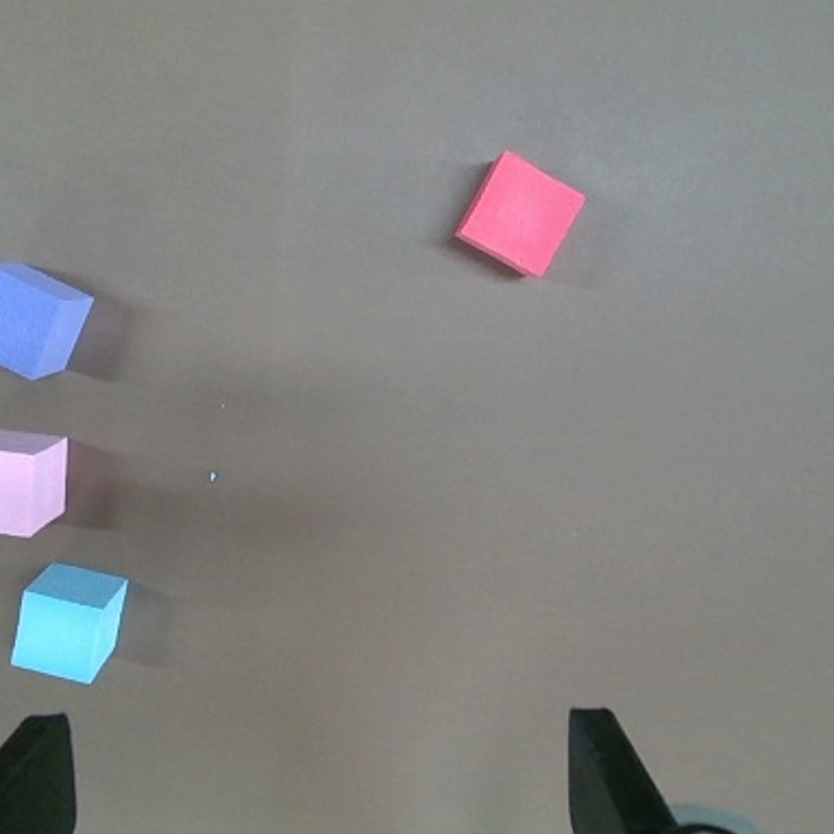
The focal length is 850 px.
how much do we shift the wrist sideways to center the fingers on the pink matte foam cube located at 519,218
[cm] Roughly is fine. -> right: 11 cm
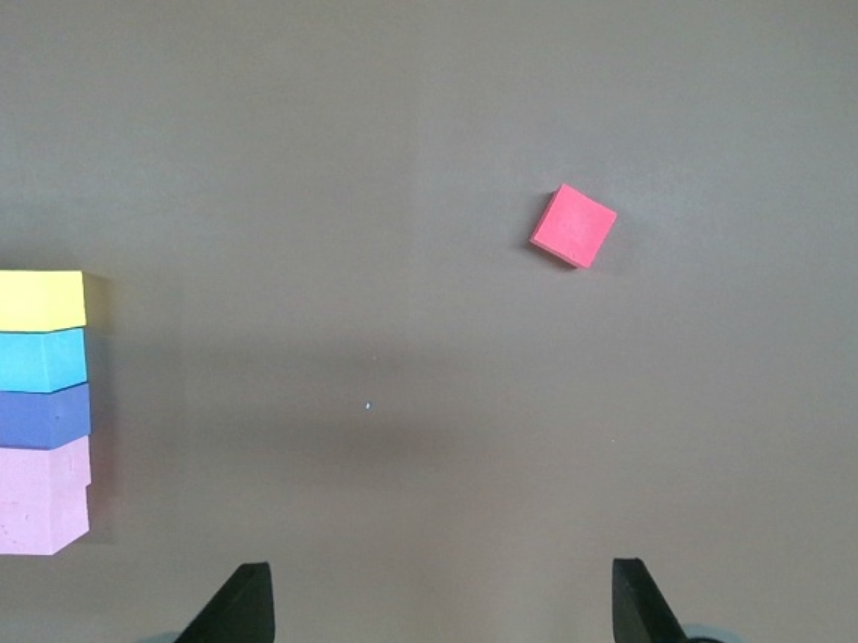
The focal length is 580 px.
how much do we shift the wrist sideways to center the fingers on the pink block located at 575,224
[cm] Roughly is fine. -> right: 11 cm
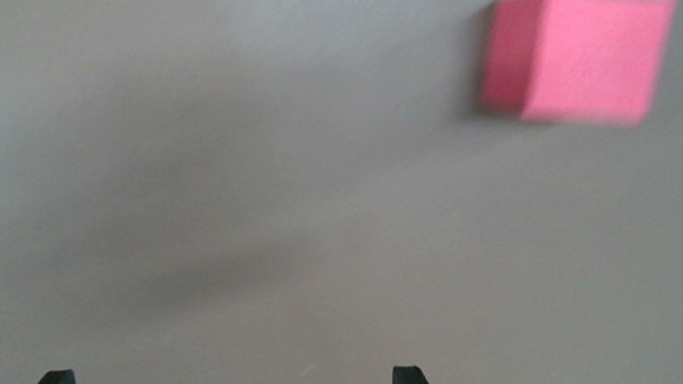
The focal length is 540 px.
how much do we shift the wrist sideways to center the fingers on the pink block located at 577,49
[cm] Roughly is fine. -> right: 16 cm
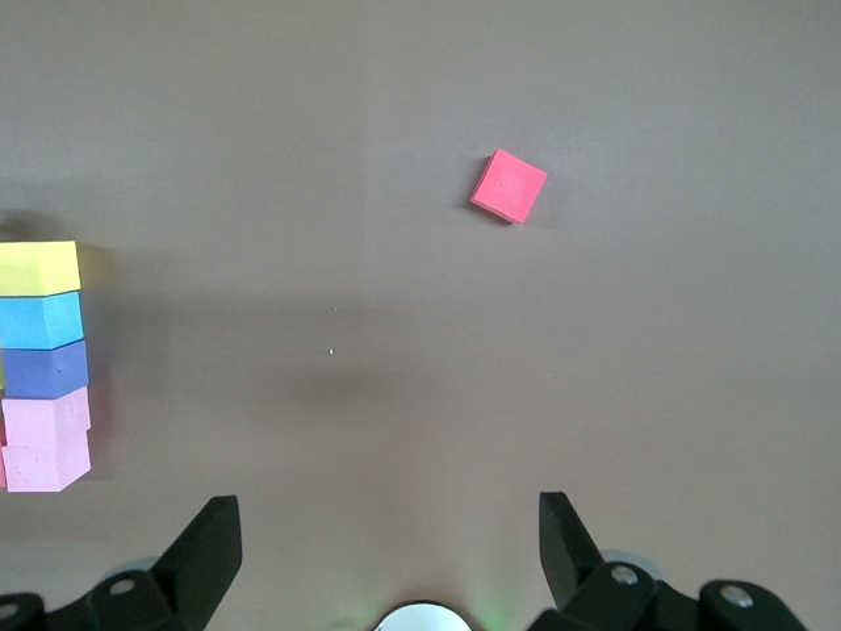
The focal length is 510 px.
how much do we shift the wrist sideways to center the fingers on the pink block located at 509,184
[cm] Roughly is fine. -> right: 11 cm
